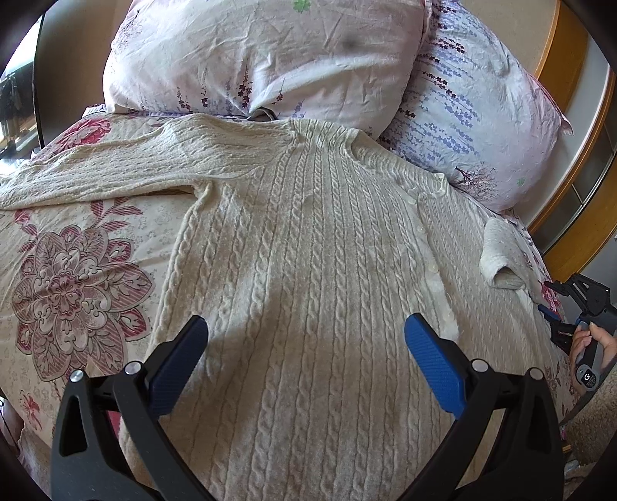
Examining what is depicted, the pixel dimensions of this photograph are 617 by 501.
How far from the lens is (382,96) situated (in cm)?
27.5

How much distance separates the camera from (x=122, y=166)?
0.180m

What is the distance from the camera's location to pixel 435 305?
0.572ft

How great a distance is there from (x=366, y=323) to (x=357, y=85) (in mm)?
298

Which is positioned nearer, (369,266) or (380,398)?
(380,398)

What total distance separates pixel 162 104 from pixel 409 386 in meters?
0.446

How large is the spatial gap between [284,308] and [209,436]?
0.087 meters

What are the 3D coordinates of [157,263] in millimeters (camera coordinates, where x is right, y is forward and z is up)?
(-100, 136, -8)

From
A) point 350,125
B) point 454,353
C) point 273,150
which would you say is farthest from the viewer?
point 350,125

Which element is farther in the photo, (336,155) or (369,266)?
(336,155)

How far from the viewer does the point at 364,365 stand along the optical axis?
128mm

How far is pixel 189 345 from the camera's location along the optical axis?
84mm

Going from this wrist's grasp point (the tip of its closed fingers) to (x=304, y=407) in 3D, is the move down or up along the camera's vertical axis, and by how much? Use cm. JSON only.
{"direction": "down", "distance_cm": 4.7}

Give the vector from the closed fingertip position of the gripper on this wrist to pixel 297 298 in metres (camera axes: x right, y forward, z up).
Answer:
(-0.006, 0.014, 0.006)

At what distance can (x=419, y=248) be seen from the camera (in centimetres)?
22.2

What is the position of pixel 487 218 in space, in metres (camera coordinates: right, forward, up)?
(0.356, 0.366, 0.066)

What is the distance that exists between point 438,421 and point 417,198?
0.279 m

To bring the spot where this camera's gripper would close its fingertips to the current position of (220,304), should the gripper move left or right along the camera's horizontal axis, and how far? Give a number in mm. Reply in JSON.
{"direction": "left", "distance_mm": 50}

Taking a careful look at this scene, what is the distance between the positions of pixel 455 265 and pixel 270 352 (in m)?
0.218

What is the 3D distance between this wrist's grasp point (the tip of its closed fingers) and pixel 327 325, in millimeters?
18

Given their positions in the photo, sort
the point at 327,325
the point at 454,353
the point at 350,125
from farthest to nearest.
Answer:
the point at 350,125 > the point at 327,325 > the point at 454,353

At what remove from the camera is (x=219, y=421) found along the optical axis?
0.088 metres

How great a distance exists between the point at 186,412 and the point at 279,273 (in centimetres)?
10.1

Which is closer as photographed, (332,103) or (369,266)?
(369,266)

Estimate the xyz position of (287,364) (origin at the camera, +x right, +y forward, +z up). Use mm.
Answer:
(-11, 119, -61)

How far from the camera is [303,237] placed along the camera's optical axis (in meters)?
0.180

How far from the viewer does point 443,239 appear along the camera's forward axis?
0.255m
